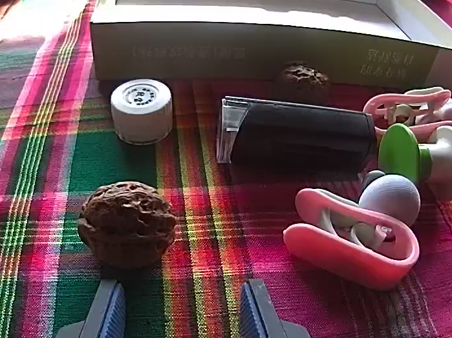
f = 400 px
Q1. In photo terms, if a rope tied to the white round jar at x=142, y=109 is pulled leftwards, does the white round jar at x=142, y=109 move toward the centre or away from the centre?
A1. away from the centre

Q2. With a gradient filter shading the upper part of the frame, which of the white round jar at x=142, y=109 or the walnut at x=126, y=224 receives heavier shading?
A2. the white round jar

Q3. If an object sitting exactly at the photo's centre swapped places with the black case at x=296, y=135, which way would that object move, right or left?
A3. right

